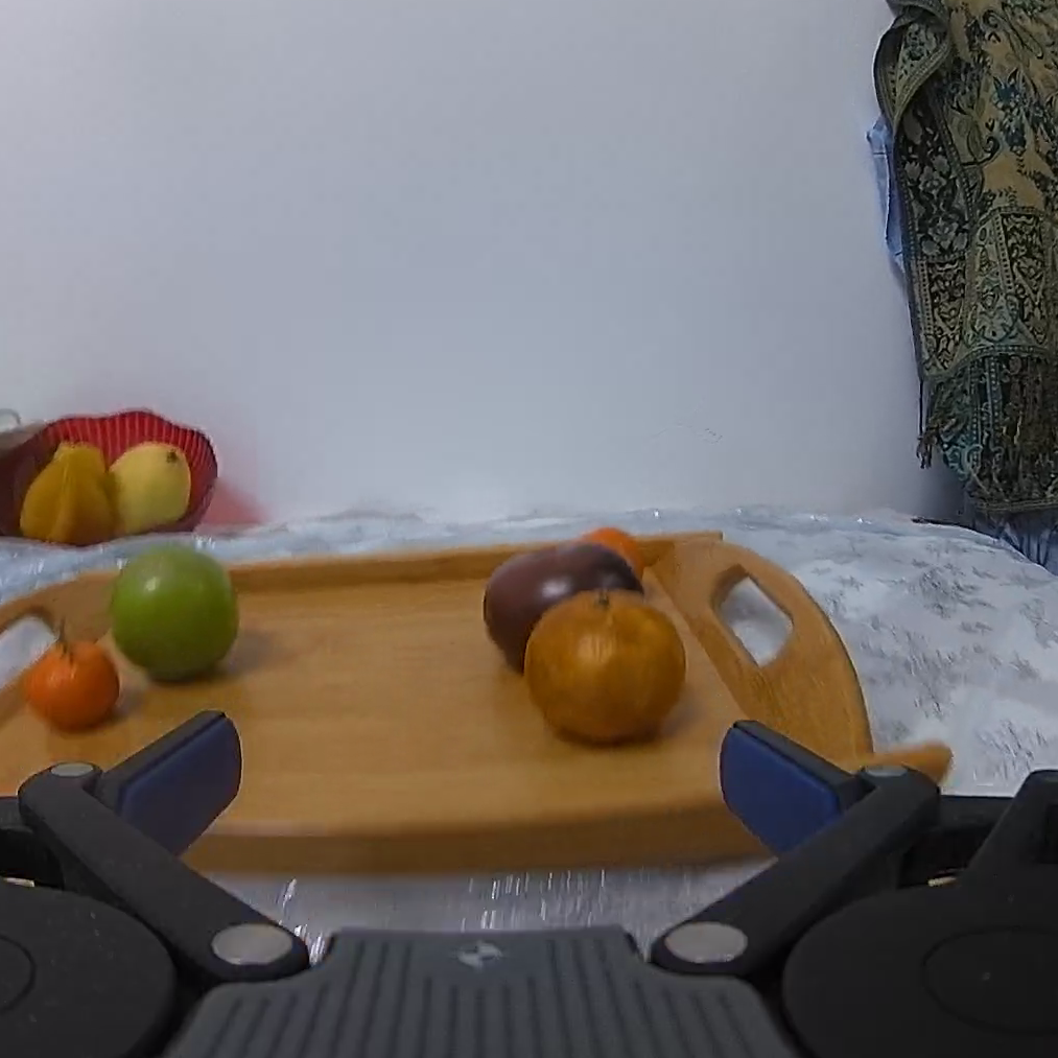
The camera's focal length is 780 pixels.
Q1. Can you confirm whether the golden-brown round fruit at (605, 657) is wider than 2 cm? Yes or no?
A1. yes

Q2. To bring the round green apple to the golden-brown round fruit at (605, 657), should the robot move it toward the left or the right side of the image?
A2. right

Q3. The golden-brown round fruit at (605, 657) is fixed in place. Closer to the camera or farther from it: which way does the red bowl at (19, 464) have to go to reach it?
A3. closer

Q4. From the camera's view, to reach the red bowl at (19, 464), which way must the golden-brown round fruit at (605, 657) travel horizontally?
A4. left

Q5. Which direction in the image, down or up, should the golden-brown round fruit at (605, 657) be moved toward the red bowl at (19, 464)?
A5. up

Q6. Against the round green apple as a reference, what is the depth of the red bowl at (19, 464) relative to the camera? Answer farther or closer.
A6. farther

